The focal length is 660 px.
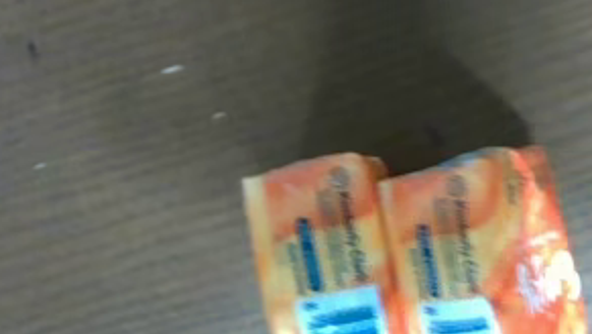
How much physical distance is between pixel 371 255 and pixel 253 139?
0.224ft

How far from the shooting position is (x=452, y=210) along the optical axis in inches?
4.85

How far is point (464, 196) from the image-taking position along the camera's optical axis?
0.123m

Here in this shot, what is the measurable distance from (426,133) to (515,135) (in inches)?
0.96

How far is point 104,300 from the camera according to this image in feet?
0.635

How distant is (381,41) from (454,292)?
80 millimetres

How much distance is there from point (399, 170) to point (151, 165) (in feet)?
0.220

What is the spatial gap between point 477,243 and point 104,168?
111mm

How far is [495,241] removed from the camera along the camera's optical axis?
0.122 metres

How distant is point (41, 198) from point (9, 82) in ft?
0.107

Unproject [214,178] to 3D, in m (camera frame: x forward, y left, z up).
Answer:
(0.188, 0.021, -0.003)

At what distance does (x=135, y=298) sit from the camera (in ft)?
0.630

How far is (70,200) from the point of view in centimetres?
19.5

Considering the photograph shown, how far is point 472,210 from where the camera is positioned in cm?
12.3

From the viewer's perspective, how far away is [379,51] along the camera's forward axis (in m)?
0.179

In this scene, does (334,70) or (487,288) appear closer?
(487,288)

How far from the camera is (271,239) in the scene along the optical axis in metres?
0.131

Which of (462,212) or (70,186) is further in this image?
(70,186)

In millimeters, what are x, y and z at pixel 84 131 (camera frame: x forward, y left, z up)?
(195, 55, 10)

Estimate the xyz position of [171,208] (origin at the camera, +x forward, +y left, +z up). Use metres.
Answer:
(0.190, 0.032, -0.011)
